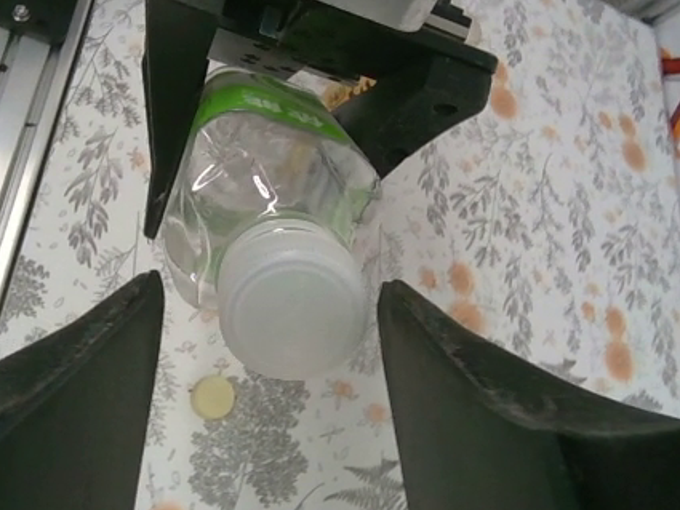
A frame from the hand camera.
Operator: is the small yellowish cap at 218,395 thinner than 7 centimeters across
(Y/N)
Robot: Y
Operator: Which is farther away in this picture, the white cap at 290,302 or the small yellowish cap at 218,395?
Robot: small yellowish cap
